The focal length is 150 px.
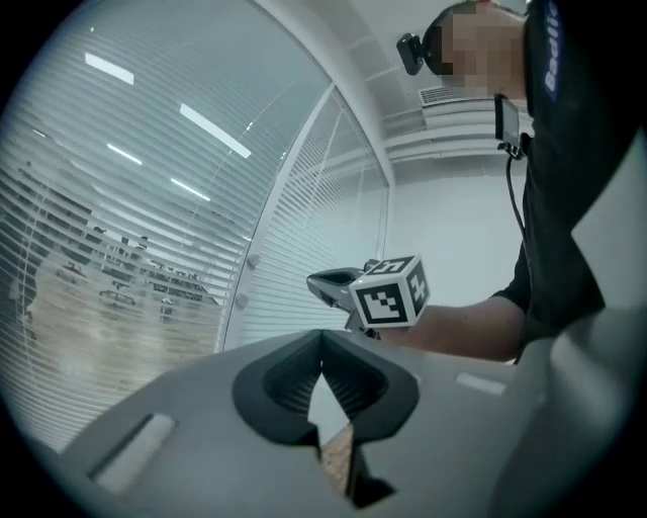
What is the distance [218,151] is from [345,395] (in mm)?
486

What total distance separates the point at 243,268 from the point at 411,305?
0.367 metres

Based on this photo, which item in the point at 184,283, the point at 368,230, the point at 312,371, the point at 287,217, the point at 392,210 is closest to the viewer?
the point at 312,371

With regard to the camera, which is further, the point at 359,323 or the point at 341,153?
the point at 341,153

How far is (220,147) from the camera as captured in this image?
0.943 feet

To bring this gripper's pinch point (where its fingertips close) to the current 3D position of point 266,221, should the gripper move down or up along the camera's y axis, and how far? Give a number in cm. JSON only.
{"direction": "up", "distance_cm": 15.1}

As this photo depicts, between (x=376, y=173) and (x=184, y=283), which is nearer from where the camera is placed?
(x=184, y=283)

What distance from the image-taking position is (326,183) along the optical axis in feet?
1.962

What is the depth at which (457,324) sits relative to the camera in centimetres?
15.0

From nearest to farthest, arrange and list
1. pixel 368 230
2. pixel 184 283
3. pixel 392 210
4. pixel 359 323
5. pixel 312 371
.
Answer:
1. pixel 312 371
2. pixel 359 323
3. pixel 184 283
4. pixel 368 230
5. pixel 392 210

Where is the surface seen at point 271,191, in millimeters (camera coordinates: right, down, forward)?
(-150, -188, 407)

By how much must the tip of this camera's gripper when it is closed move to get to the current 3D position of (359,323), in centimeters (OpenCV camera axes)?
(4.1, 3.9, 8.9)

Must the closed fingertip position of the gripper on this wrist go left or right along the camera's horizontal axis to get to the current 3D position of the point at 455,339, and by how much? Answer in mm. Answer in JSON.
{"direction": "right", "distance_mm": 159}

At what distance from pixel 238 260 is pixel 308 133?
0.537 meters

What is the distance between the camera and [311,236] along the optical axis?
54.6 cm

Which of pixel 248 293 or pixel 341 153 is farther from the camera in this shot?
pixel 341 153

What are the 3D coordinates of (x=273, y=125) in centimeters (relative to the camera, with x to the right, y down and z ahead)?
(-16.2, -42.2, 38.8)

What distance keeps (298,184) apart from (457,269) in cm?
117.1

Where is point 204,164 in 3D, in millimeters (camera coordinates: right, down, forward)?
(-276, -215, 268)

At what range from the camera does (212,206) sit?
0.300 m

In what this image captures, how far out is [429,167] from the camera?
1197 millimetres

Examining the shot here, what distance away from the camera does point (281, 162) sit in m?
0.427

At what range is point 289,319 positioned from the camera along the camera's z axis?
477 millimetres

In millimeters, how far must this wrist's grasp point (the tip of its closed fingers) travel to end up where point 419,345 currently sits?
145

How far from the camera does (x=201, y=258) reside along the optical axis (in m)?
0.290

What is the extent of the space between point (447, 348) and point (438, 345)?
13 millimetres

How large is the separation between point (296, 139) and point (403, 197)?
3.717 feet
